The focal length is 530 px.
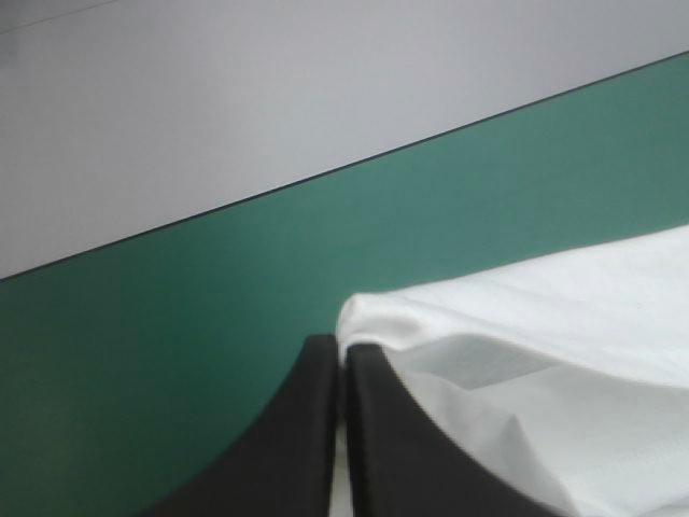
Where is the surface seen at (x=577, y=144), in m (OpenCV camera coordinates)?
(0.132, -0.049, 0.299)

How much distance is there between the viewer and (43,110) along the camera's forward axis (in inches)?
13.29

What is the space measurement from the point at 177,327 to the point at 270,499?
7.87 inches

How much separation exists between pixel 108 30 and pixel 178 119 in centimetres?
11.2

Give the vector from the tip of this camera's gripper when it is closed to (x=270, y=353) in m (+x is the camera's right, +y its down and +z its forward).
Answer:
(-0.033, 0.023, 0.118)

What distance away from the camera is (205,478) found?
0.07 metres

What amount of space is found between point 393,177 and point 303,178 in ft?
0.16

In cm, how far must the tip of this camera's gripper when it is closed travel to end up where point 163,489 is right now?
13.3

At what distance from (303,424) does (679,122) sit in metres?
0.31

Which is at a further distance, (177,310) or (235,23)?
(235,23)

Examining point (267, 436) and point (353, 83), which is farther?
point (353, 83)

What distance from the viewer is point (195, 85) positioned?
1.126 ft

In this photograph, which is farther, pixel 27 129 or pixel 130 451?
pixel 27 129

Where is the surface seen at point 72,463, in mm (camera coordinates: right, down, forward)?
(-107, 93, 216)

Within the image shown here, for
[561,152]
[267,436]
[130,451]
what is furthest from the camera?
[561,152]

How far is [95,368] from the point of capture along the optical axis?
23.9 cm

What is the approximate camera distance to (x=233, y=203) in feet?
0.95

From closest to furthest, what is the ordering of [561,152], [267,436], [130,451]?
[267,436] < [130,451] < [561,152]

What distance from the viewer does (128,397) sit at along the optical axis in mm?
231

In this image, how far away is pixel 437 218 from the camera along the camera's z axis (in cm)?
27.6

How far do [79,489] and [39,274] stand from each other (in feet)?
0.36

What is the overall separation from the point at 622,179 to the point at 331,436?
0.25 metres

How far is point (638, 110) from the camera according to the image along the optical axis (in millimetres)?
311

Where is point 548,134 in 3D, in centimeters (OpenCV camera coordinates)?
(11.8, -5.6, 30.4)

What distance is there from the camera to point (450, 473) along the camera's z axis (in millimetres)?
67

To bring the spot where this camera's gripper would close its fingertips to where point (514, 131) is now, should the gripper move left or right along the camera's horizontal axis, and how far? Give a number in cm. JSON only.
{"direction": "right", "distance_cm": 9.8}

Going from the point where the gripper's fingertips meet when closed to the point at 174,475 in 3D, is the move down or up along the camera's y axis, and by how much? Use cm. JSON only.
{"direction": "down", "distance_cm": 6.4}
